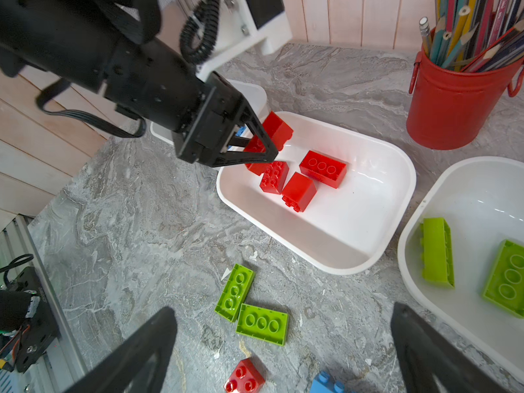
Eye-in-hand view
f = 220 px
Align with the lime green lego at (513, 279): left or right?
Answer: Right, judging by the image.
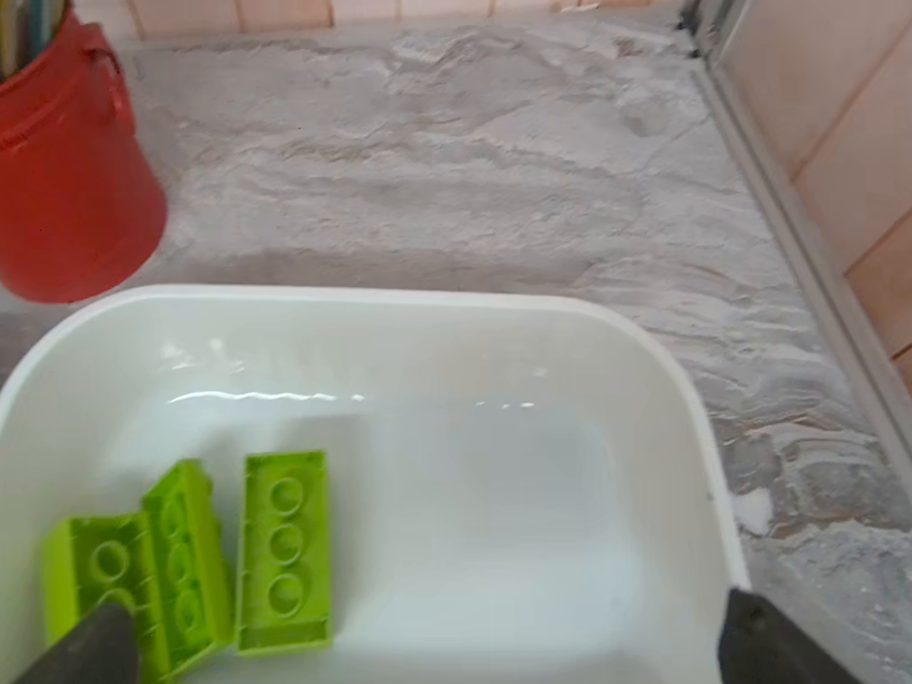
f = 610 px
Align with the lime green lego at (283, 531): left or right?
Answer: Left, judging by the image.
